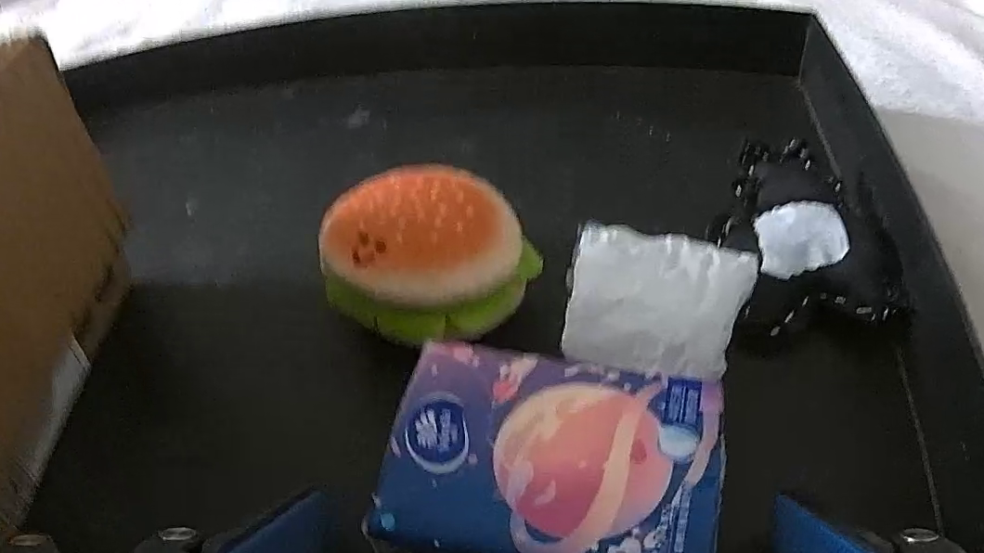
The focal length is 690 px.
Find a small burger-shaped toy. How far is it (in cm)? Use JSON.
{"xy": [426, 252], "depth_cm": 16.9}
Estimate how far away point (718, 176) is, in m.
0.227
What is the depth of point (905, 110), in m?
0.270
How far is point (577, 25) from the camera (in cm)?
26.3
